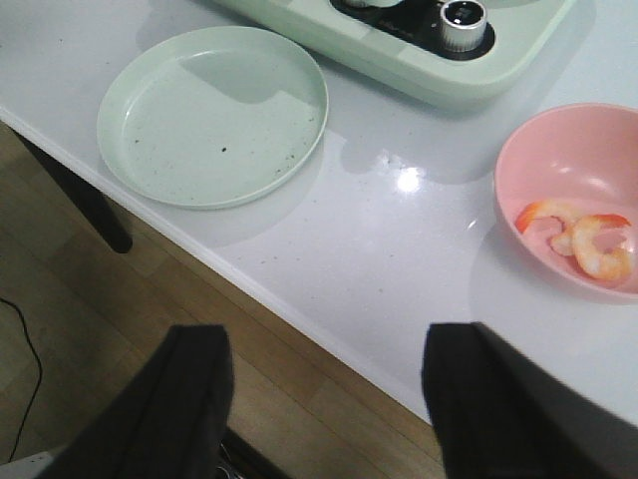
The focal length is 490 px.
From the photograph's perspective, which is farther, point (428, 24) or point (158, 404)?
point (428, 24)

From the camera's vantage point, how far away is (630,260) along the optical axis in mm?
311

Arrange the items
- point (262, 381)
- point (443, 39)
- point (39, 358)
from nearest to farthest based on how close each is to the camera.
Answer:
1. point (443, 39)
2. point (262, 381)
3. point (39, 358)

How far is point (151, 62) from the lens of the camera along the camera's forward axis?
43.0 cm

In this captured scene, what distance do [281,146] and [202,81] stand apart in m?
0.10

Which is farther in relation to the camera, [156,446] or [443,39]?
[443,39]

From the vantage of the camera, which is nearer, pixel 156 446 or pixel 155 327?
pixel 156 446

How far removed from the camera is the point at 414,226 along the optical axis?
1.159ft

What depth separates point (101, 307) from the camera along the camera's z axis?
3.972 feet

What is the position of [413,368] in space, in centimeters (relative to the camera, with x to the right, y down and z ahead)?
(6.0, 8.7, 30.5)

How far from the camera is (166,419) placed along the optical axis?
0.266ft

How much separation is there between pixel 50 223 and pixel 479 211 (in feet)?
4.25

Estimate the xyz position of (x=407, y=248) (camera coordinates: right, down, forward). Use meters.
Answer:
(0.064, 0.015, 0.345)

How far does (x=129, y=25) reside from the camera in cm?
48.0

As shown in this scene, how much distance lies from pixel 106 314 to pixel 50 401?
0.22m

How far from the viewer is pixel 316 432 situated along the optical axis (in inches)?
39.87

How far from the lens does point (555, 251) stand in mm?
325

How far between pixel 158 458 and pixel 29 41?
1.718ft

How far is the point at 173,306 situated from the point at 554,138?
1.03m

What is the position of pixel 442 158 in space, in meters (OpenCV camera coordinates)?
(0.097, -0.054, 0.380)

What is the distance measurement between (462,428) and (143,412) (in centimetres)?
5.4

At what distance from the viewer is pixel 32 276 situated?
1.27 m

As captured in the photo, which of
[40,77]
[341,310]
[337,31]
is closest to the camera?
[341,310]
